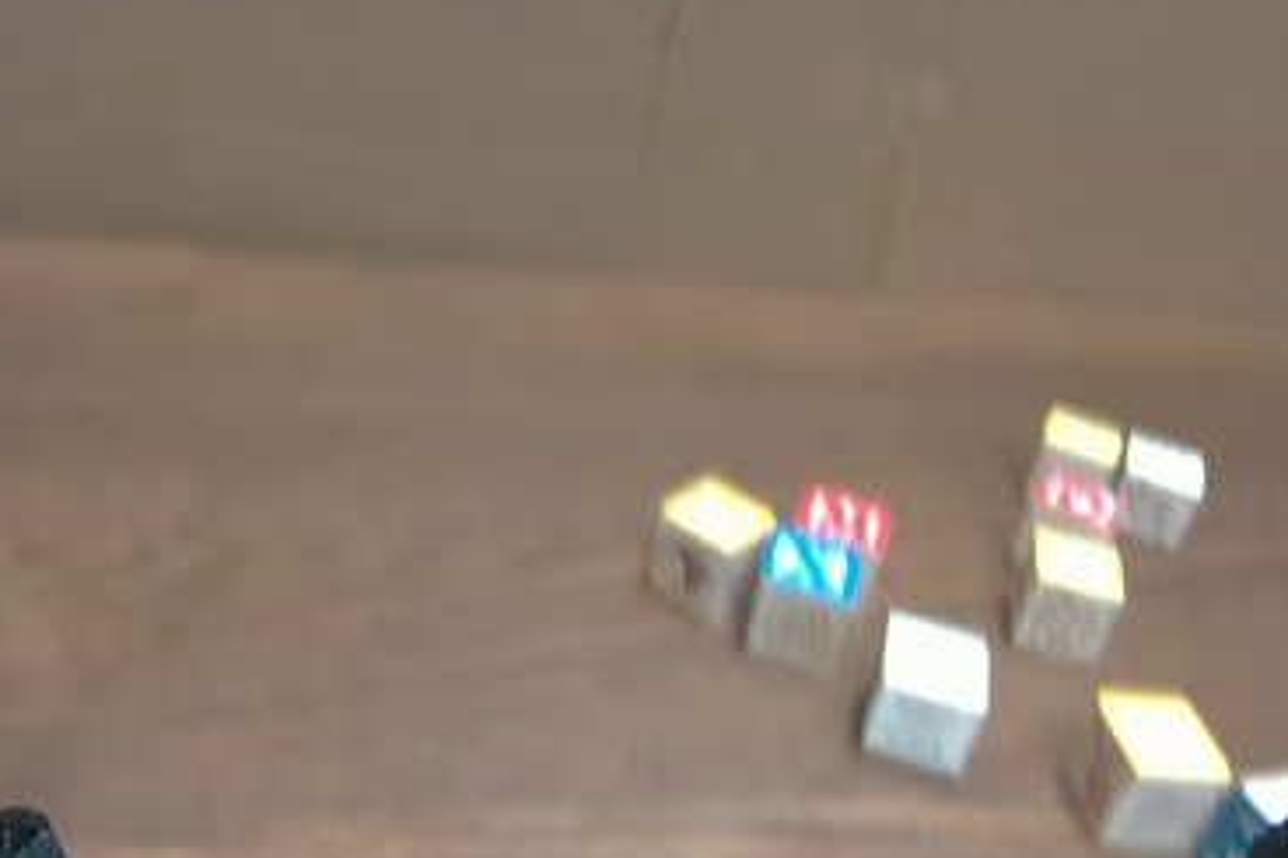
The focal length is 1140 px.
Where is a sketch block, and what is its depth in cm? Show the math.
Location: (929, 702)
Opposite edges: (914, 763), (947, 624)
Size in the image = √((947 - 914)² + (763 - 624)²) = 143 px
True size ≈ 4.3 cm
Depth = focal length · true size / size in the image = 1140 · 4.3 / 143 = 34.3 cm
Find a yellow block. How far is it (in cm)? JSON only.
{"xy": [1153, 719], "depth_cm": 33.0}
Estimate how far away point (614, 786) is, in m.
0.321
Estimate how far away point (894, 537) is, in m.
0.449
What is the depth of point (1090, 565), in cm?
39.5
